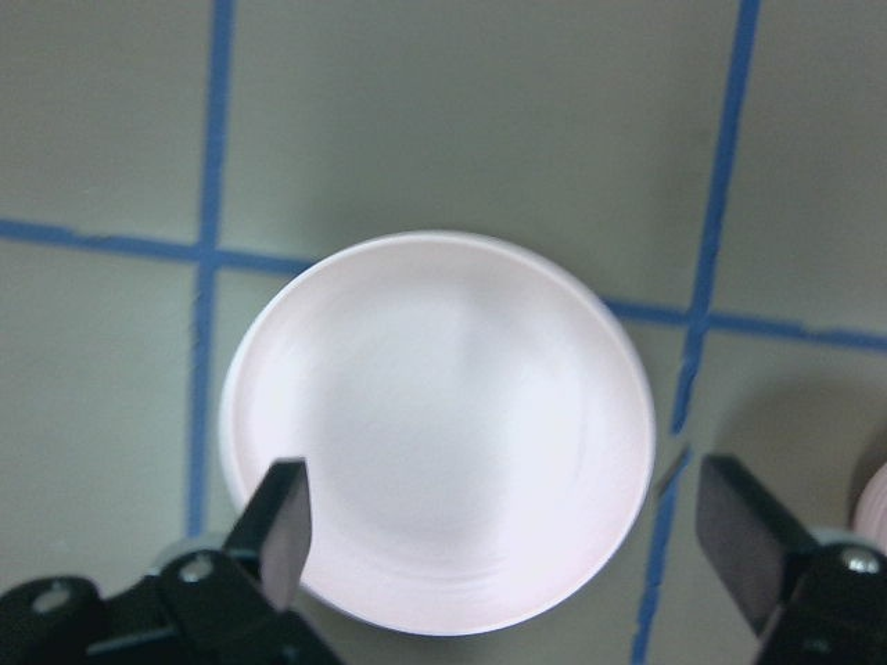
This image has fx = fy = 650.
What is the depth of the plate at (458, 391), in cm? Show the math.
Real span ≈ 22.6 cm
Opposite edges: (309, 271), (575, 590)
Apparent span = √((575 − 309)² + (590 − 271)²) = 415 px
Distance = focal length × real span / apparent span = 650 × 22.6 / 415 = 35.4 cm
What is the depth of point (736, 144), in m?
0.345
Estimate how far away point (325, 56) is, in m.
0.334
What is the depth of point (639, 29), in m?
0.334
